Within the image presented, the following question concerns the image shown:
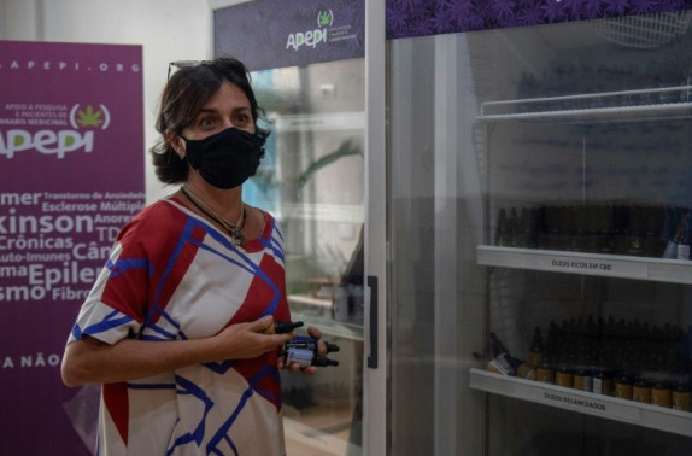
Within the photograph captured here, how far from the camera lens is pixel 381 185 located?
211cm

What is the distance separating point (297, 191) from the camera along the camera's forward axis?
2951mm

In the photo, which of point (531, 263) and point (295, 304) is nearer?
point (531, 263)

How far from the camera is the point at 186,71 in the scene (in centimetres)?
199

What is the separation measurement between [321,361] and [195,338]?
328 mm

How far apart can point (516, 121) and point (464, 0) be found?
0.39 m

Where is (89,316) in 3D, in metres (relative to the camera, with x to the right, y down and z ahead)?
(-0.56, 0.19, 1.81)

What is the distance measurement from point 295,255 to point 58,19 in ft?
9.46

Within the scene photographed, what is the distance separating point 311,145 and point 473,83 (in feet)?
2.74

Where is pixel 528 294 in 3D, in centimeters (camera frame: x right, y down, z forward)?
(50, 18, 224)

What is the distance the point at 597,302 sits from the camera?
7.00ft

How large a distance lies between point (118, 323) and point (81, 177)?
145cm

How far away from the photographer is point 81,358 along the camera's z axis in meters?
1.83

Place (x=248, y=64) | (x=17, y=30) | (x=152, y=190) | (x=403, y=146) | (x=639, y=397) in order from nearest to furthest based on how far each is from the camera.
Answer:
(x=639, y=397) → (x=403, y=146) → (x=248, y=64) → (x=152, y=190) → (x=17, y=30)

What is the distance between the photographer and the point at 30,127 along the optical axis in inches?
120

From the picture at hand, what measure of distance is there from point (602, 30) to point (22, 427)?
2.49 m

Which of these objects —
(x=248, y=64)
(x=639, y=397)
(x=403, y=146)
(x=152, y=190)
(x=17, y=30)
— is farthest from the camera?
(x=17, y=30)

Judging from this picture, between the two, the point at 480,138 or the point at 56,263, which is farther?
the point at 56,263

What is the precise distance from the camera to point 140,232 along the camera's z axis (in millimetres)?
1870

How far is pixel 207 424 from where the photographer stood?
190 cm

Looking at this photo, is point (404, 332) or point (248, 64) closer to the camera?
point (404, 332)

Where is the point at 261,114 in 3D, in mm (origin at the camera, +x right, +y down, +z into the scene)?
(-279, -376, 2727)

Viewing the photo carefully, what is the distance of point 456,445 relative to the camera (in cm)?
229
